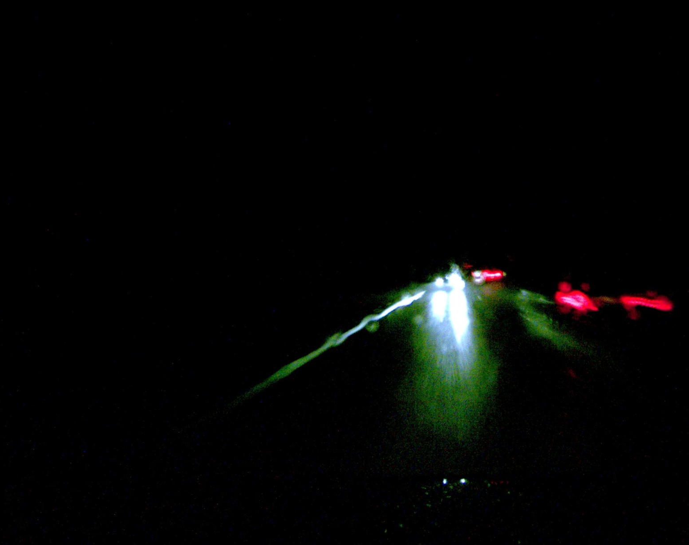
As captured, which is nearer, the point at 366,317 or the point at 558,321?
the point at 558,321

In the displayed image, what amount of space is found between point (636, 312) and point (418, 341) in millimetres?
4973

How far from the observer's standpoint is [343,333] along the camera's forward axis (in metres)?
10.4

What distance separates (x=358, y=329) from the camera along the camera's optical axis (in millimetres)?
11488

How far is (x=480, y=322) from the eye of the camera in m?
11.7

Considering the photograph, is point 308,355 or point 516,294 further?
point 516,294

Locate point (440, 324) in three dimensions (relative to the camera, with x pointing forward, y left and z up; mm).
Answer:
(11983, -2859, -1570)

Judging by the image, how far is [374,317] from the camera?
1357 centimetres

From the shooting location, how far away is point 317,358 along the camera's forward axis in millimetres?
8059

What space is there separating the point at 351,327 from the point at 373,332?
649 millimetres

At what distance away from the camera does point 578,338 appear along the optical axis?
6.49 metres

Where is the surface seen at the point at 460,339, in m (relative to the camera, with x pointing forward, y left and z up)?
(9.28, -2.68, -1.59)

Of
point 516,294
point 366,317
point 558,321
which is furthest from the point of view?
point 516,294

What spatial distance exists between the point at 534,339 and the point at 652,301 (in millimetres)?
3524

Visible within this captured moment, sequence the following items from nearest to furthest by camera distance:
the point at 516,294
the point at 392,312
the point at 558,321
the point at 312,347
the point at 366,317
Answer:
the point at 558,321
the point at 312,347
the point at 366,317
the point at 392,312
the point at 516,294

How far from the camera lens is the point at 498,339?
8.93 meters

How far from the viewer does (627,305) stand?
543 cm

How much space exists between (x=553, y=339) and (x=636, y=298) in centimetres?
300

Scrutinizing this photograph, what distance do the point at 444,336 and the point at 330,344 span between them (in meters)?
2.86

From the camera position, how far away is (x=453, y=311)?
1536 cm

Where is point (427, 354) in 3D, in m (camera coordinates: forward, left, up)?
(7.93, -1.60, -1.63)

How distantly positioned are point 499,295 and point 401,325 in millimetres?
12883
